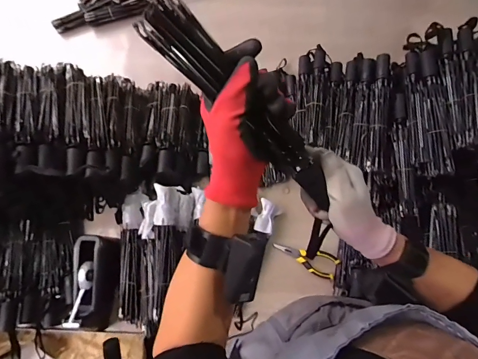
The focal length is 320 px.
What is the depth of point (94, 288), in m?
0.66
